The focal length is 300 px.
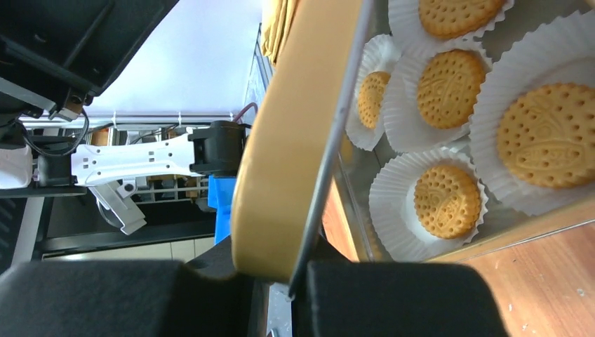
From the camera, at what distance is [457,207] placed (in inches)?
7.21

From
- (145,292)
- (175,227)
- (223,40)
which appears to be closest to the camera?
(145,292)

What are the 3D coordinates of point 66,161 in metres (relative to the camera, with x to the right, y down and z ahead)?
(-0.345, -0.009, 0.451)

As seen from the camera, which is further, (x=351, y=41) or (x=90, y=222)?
(x=90, y=222)

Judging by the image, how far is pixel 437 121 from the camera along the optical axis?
0.197m

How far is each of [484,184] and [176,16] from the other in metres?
0.632

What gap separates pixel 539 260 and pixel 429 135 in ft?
0.307

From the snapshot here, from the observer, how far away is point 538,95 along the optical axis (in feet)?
0.457

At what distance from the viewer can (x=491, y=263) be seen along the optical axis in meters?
0.184

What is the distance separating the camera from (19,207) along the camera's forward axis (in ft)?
11.942

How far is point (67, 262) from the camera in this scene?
34mm

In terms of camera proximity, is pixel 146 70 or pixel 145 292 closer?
pixel 145 292

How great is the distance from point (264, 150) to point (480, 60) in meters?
0.167

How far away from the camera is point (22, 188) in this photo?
43.0cm

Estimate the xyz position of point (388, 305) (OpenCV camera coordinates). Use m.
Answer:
(0.010, 0.014, 0.031)

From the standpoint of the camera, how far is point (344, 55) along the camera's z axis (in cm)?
6.4

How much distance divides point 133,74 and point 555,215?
780 mm
